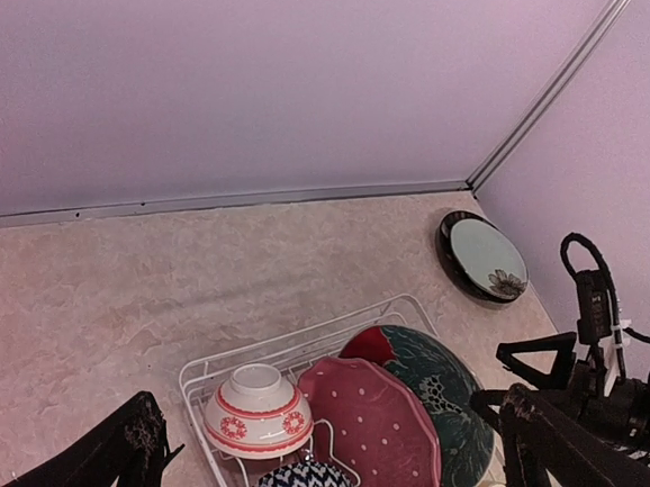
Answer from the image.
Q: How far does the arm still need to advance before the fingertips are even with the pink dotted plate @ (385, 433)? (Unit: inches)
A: 5.9 inches.
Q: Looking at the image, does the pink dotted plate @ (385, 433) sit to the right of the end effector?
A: Yes.
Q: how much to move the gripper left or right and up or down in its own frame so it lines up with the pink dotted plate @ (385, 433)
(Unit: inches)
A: 2.2 inches right; 9.6 inches down.
